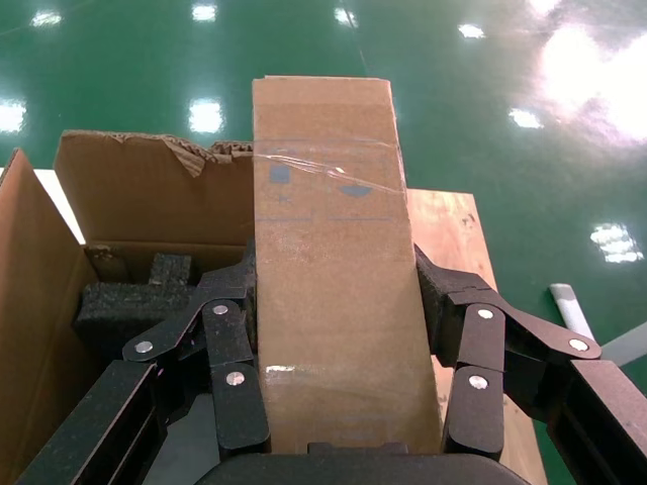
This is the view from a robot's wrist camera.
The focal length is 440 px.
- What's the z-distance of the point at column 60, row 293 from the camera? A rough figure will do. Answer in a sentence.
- The scene depth at the point at column 60, row 293 is 16 inches.
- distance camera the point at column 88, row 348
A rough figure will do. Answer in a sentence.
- The point at column 88, row 348 sits 18 inches from the camera.
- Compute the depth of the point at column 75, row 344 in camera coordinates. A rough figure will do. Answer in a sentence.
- Along the camera's viewing axis, the point at column 75, row 344 is 17 inches out.
